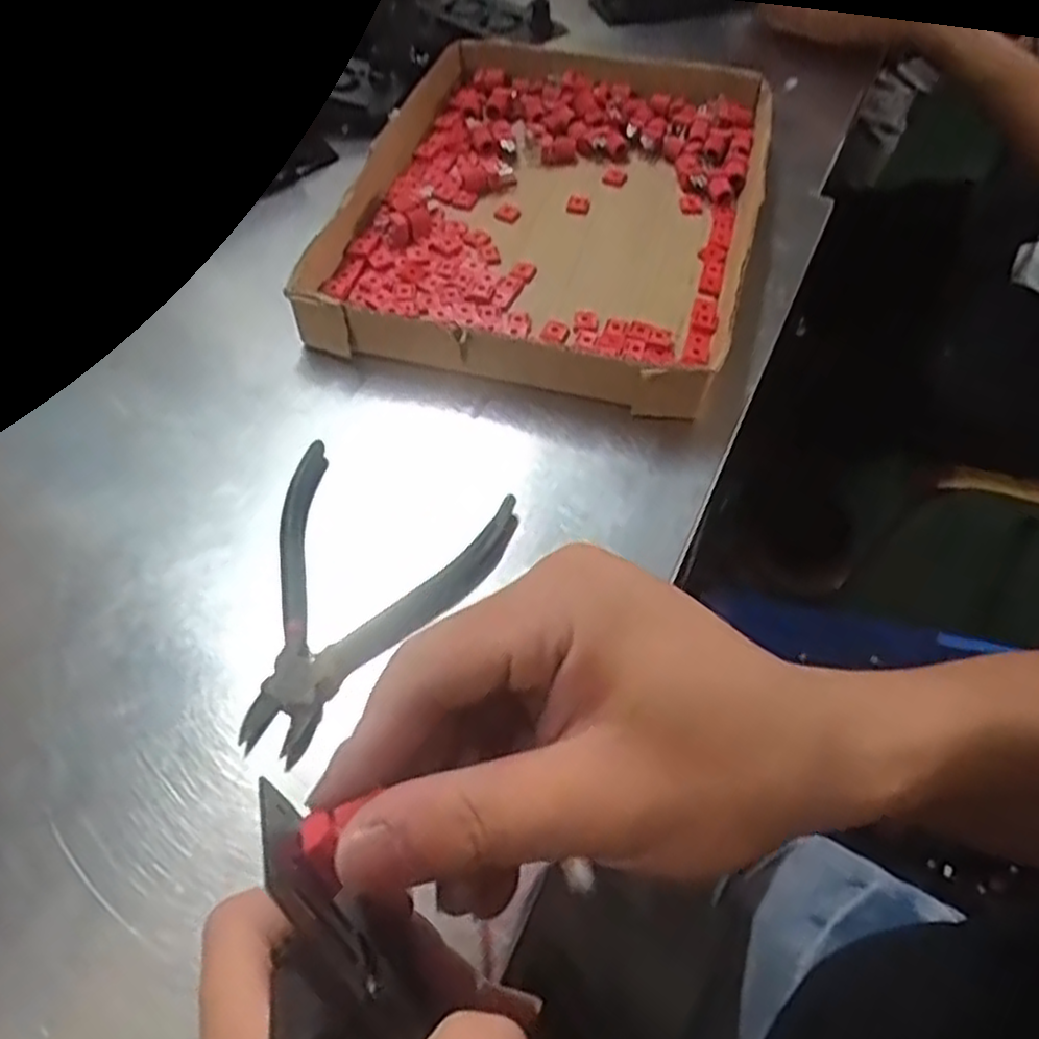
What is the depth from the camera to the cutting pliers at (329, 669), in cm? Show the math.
Edges: (323, 443), (240, 746)
Actual size parallel to the image plane ≈ 13.4 cm
Apparent size = sqrt((323 - 240)^2 + (746 - 443)^2) = 314 px
Focal length ≈ 790 px
Distance = focal length * actual size / apparent size = 790 * 13.4 / 314 = 33.7 cm
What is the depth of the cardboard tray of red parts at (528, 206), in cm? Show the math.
Edges: (300, 257), (731, 339)
Actual size parallel to the image plane ≈ 27.4 cm
Apparent size = sqrt((731 - 300)^2 + (339 - 257)^2) = 439 px
Distance = focal length * actual size / apparent size = 790 * 27.4 / 439 = 49.3 cm
